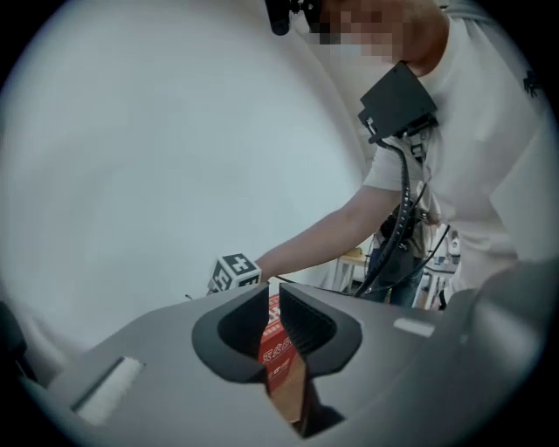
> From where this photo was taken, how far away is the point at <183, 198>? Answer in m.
around 0.383 m
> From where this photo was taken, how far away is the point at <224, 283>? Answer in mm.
around 215 mm
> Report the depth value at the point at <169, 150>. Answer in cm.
around 33.1 cm
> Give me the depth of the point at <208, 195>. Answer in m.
around 0.449 m
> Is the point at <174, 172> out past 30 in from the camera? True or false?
false
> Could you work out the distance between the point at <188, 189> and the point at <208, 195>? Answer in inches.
around 3.0 in
